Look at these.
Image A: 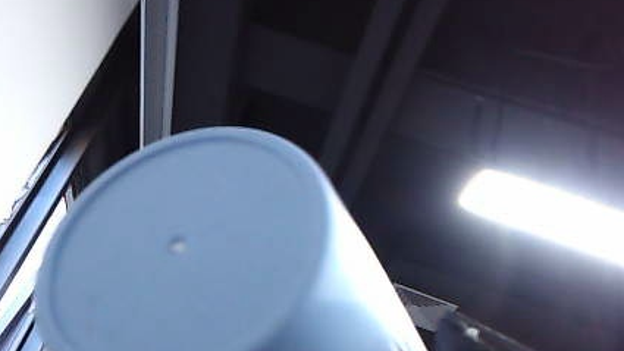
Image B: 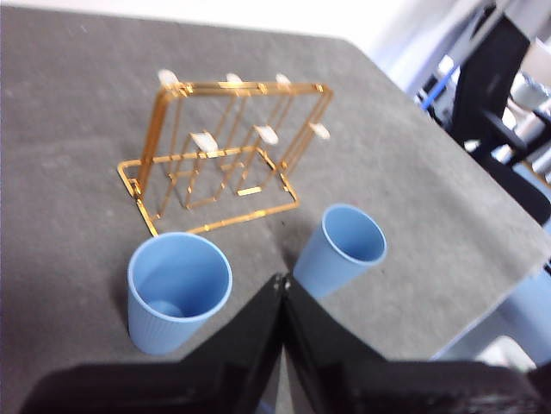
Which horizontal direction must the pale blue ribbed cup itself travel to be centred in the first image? right
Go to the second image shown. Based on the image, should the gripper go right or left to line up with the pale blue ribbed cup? left
